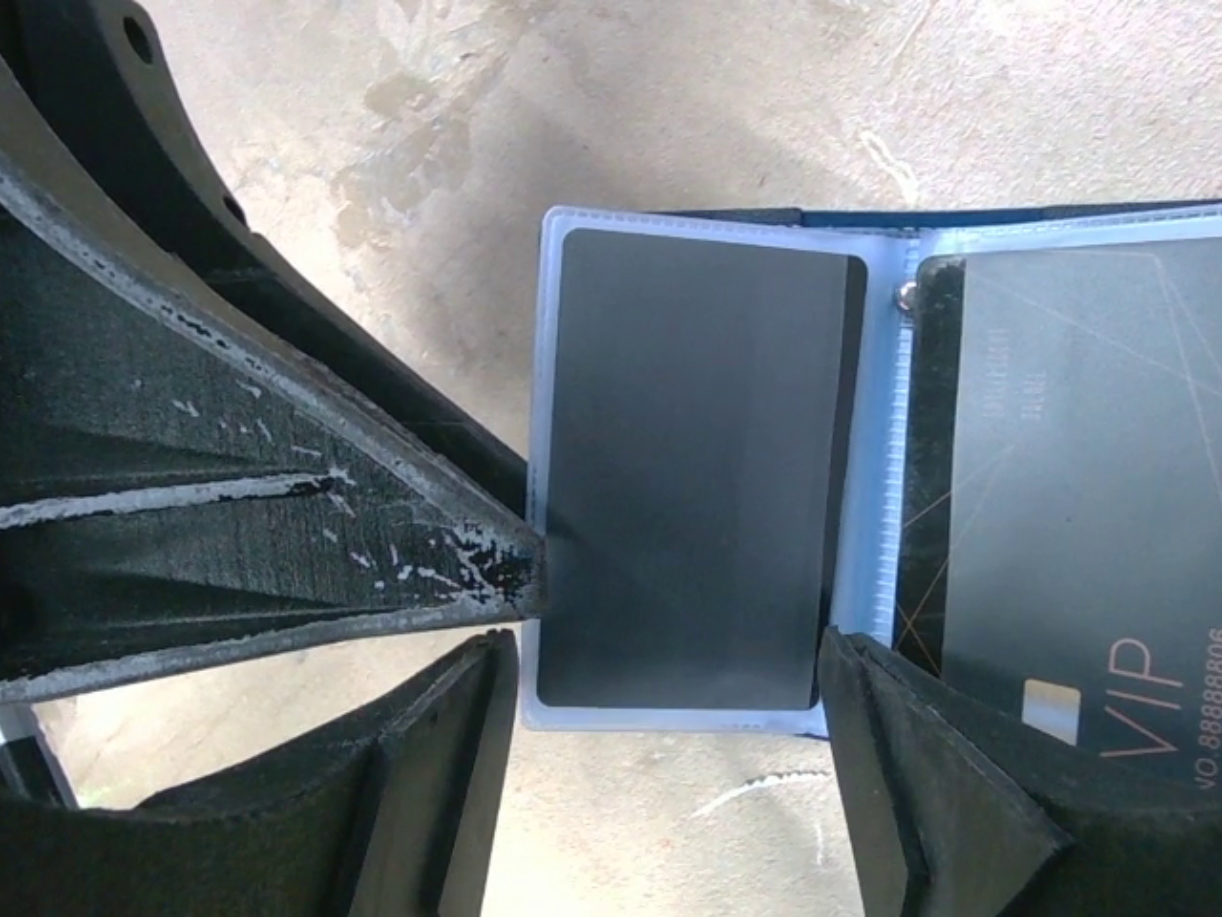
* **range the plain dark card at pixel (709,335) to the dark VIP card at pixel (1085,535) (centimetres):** 7
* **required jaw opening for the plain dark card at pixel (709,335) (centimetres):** 5
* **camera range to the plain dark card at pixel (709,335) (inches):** 5
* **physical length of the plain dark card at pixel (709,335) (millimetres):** 81
